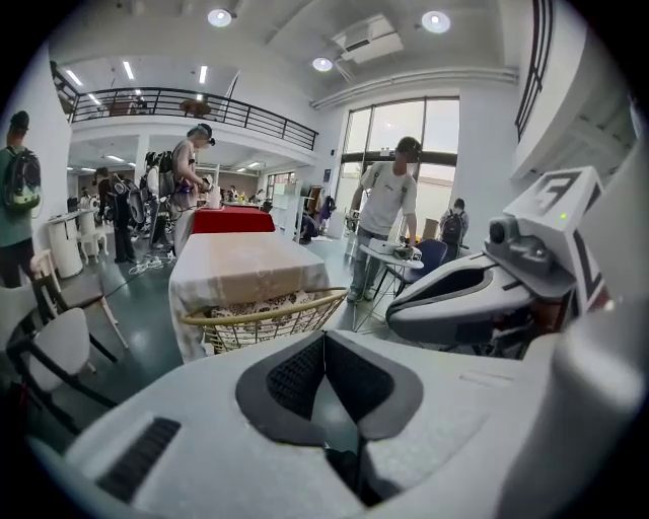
how far is the spot at (424, 164) from the spot at (318, 217) in real life
=> 321.3cm
From this vantage point, how far off is the spot at (227, 270)?
=> 48.8cm
The spot at (460, 272) from the spot at (407, 311), distance?
=> 7.2cm
dist the spot at (434, 300) to the spot at (227, 270)?
=> 57.6cm
I want to know how far the spot at (407, 311) is from the camera.
=> 10.4cm
what depth is the spot at (460, 272) at
=> 11.6cm
Find the depth of the spot at (434, 300).
=> 9.8cm
Tell me the distance between the camera and the spot at (318, 217).
=> 459.9cm
